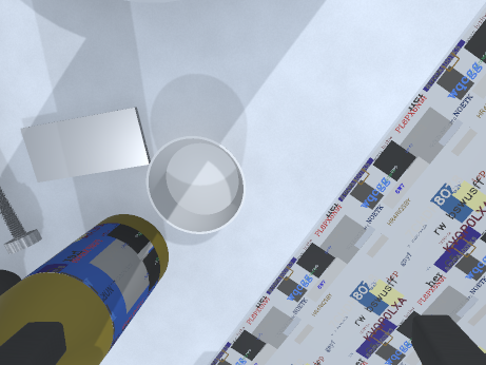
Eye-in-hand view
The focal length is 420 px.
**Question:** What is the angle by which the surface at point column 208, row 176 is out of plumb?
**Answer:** Approx. 90 degrees

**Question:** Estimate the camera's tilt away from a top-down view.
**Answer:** Approx. 18 degrees

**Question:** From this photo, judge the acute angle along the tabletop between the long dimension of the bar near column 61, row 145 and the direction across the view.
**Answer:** Approx. 11 degrees

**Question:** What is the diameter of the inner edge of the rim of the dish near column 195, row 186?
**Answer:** Approx. 2 in

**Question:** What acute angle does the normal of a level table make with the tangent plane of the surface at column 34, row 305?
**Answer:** Approx. 27 degrees

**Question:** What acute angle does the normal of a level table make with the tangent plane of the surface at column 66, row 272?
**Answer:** Approx. 1 degree

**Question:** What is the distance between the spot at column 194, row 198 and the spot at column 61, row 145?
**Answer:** Approx. 3 in

